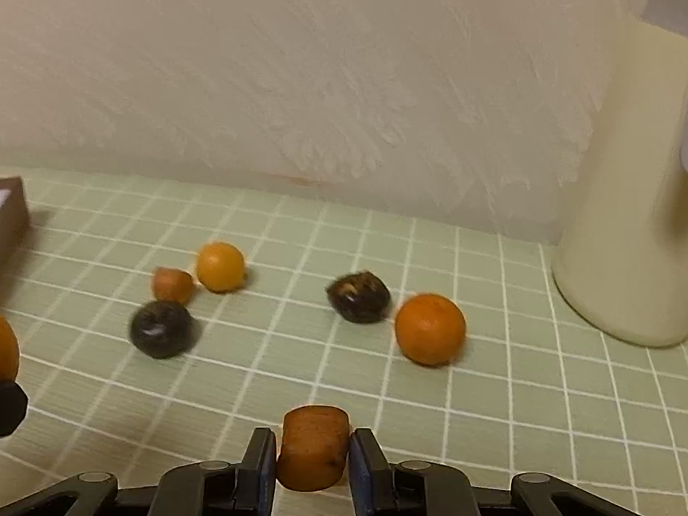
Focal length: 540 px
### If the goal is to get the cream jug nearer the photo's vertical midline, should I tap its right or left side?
right

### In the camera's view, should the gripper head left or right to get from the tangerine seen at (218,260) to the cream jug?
right

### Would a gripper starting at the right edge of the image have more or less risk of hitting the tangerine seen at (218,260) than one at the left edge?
less

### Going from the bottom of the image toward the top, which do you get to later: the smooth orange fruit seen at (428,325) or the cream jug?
the cream jug

